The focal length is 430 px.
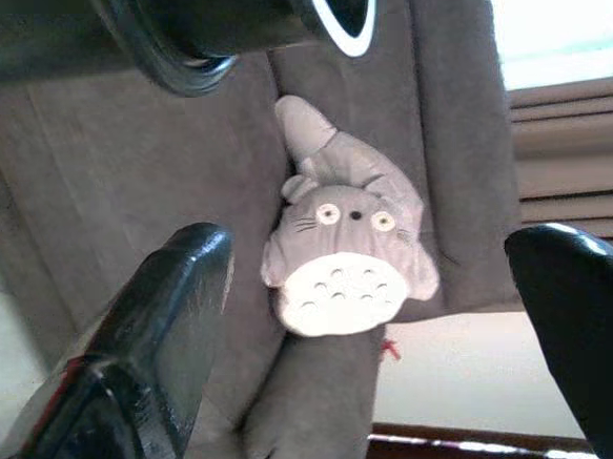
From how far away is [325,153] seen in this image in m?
0.818

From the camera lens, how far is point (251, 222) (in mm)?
676

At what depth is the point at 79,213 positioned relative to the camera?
1.704 ft

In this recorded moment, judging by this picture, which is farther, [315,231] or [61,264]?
[315,231]

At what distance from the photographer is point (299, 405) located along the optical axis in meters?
0.684

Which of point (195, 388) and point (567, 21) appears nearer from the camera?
point (195, 388)

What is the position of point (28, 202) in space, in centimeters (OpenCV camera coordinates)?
(-35.7, -3.5, 53.7)

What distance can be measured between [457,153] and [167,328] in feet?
3.231

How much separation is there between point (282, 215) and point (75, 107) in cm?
37.3

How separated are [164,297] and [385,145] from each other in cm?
88.5

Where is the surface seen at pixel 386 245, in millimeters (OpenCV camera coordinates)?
(141, 28, 747)

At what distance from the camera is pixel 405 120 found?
0.923 meters

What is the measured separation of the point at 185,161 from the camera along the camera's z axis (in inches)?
22.17

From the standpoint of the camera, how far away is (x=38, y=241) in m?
0.555

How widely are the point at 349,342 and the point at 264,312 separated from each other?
23.5cm

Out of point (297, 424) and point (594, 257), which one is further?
point (297, 424)

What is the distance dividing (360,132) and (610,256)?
835 millimetres

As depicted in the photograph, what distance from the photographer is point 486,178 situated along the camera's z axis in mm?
977

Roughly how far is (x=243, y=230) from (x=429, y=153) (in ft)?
1.741

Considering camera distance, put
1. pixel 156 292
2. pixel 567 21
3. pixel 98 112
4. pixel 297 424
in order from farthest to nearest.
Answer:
1. pixel 567 21
2. pixel 297 424
3. pixel 98 112
4. pixel 156 292

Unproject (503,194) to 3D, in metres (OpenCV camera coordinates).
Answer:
(0.465, -0.081, 0.997)

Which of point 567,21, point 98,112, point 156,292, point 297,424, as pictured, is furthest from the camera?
point 567,21

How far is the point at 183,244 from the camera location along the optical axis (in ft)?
0.274
